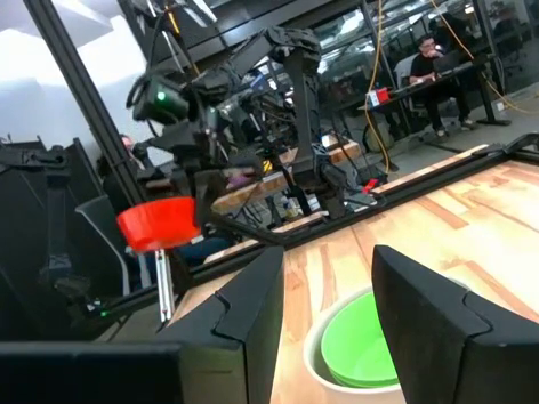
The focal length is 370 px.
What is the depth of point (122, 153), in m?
0.712
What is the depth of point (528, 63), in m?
4.028
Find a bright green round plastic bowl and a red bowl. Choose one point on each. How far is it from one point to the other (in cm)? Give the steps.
Bright green round plastic bowl: pixel (355, 354), depth ≈ 33.7 cm
Red bowl: pixel (158, 226), depth ≈ 49.7 cm
Gap in the image plane ≈ 26.2 cm
Depth gap = 49.7 − 33.7 = 16.0 cm
Distance = √(gap in the image plane² + depth gap²) = √(26.2² + 16.0²) = 30.7 cm
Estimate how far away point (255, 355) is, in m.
0.066
